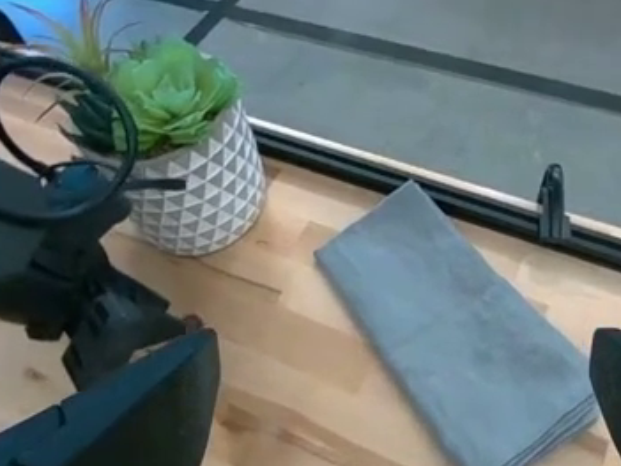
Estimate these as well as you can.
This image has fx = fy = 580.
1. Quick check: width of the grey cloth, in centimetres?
12.0
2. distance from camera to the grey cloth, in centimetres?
44.0
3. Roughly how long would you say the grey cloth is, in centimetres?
23.6
